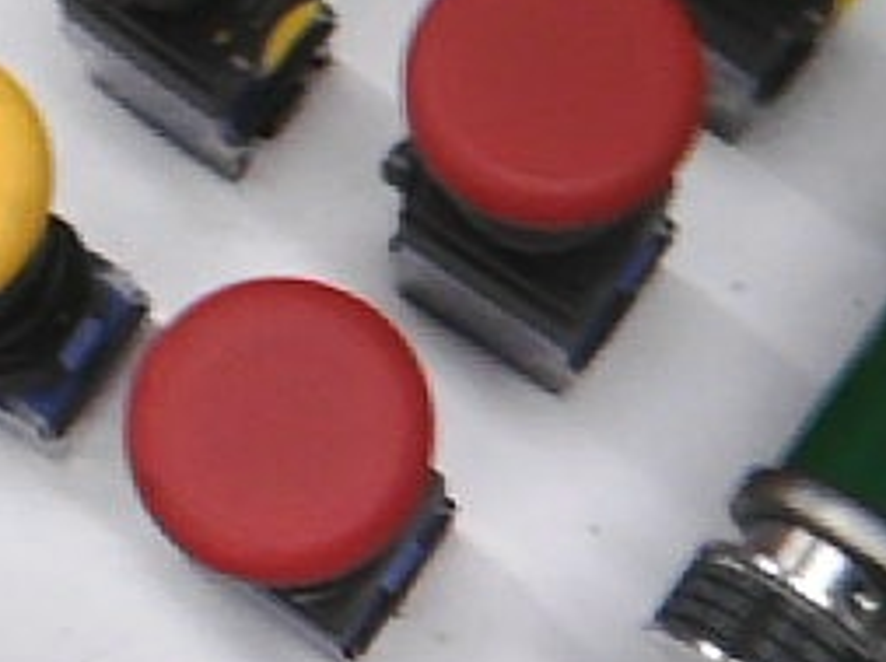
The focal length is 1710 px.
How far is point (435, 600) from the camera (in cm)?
27.7
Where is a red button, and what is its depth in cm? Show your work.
Pixel: (281, 408)
Edge pixels: (127, 434), (432, 434)
Apparent size = 432 - 127 = 305 px
True size ≈ 3.7 cm
Depth = focal length * true size / apparent size = 1710 * 3.7 / 305 = 20.7 cm
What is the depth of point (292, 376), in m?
0.209
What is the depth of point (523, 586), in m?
0.277
